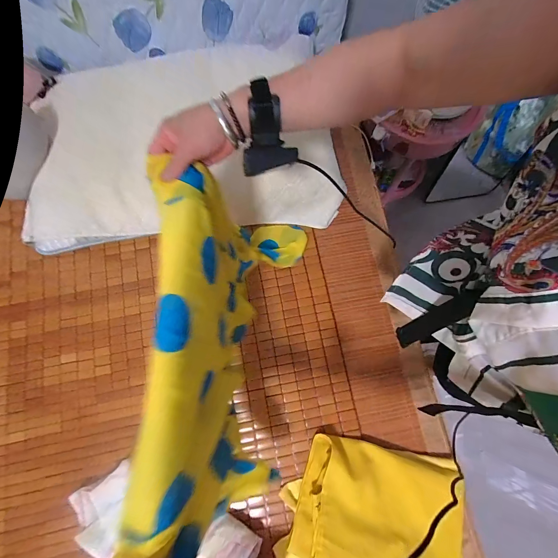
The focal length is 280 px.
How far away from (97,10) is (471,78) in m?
0.73

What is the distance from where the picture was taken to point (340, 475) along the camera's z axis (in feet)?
1.69

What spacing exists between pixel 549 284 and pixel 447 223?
122.2cm

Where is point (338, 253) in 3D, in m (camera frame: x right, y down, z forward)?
(0.139, -0.060, 0.659)

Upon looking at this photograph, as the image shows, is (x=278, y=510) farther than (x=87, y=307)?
No

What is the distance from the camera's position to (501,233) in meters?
0.23

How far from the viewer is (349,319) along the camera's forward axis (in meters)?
0.62

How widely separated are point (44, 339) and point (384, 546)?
0.78 m

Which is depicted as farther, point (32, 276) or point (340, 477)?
point (32, 276)

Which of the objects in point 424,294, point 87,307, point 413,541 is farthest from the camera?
point 87,307

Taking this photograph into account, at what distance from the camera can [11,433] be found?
0.57m

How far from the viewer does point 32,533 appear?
527 millimetres

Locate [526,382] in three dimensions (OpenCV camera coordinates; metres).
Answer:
(0.189, 0.079, 0.215)

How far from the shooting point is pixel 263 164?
0.35 meters

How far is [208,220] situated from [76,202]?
0.40 m

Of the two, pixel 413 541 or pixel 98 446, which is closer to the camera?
pixel 413 541

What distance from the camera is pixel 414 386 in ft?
1.92

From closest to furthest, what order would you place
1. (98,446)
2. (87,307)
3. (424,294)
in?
(424,294) → (98,446) → (87,307)

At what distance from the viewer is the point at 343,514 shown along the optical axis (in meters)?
0.50

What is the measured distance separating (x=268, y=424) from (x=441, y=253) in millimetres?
458

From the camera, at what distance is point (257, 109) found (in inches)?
12.22

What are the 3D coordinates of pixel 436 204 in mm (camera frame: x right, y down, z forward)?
(695, -327, 1237)

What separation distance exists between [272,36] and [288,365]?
2.501ft
